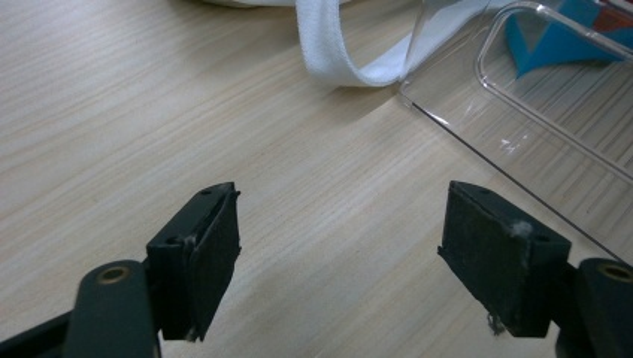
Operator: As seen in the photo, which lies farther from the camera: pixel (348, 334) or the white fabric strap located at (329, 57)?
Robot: the white fabric strap located at (329, 57)
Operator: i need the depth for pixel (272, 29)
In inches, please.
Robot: 7.8 in
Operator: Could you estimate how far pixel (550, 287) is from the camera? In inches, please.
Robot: 2.6 in
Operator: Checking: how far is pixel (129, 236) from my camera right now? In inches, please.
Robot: 5.2 in
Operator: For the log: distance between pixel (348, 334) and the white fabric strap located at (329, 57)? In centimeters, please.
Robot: 11.9 cm
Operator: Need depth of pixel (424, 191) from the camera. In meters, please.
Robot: 0.144 m
